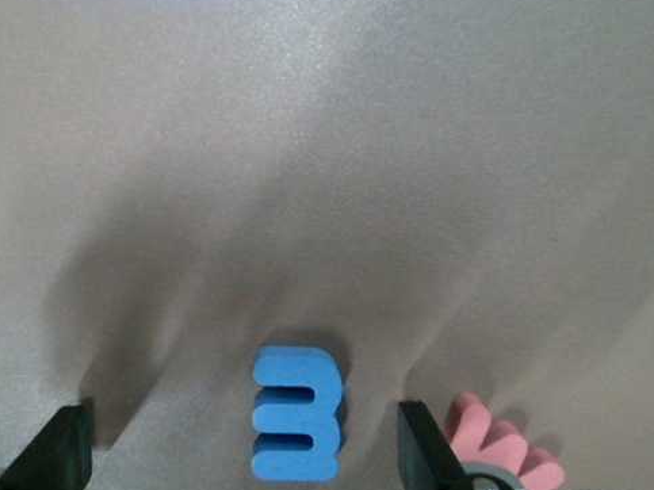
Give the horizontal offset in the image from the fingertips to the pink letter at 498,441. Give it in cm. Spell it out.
Seven centimetres right

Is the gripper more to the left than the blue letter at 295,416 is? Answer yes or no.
Yes

